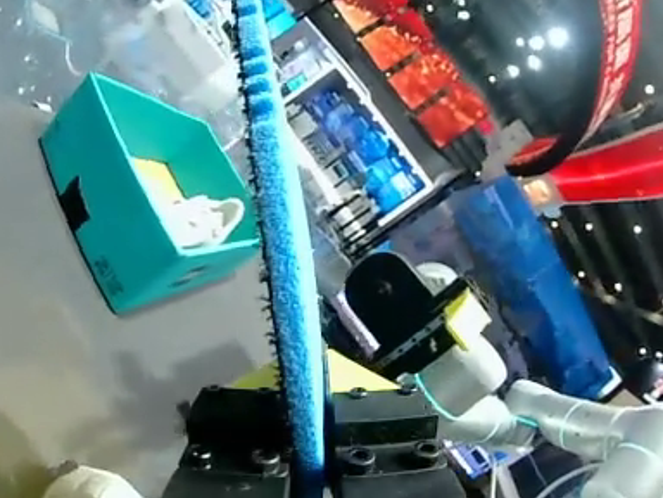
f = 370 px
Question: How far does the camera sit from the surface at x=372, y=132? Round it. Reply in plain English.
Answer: 6.8 m.

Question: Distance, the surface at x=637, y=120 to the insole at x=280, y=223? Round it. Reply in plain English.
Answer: It comes to 6.1 m.

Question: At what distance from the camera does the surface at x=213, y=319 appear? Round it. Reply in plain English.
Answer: 0.6 m, roughly.

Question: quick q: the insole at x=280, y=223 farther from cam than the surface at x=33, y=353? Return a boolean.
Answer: False

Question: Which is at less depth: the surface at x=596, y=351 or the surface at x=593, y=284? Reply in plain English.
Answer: The surface at x=596, y=351 is closer.

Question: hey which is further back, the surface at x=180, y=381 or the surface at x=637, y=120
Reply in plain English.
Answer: Probably the surface at x=637, y=120.

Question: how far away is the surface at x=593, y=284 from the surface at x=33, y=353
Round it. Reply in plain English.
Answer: It comes to 8.7 m.

